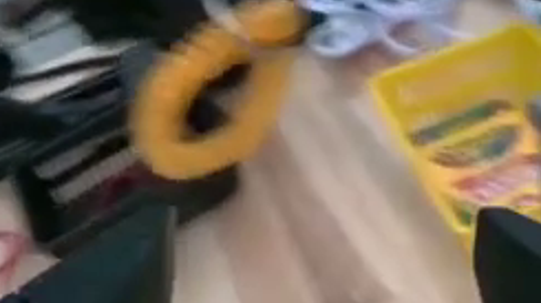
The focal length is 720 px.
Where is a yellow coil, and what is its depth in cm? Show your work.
Location: (182, 155)
Opposite edges: (187, 41), (264, 138)
Size in the image = sqrt((264 - 187)**2 + (138 - 41)**2) = 124 px
Actual size ~ 3.6 cm
Distance from the camera = focal length * actual size / size in the image = 720 * 3.6 / 124 = 20.9 cm
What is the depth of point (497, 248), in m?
0.10
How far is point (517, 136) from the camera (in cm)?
45.4
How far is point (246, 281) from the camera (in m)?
0.45
